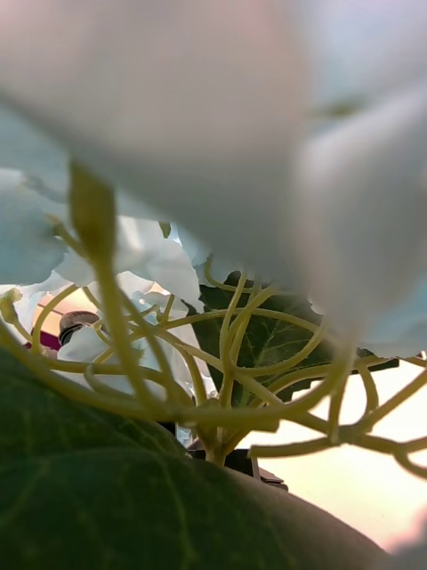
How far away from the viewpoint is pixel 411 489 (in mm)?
337
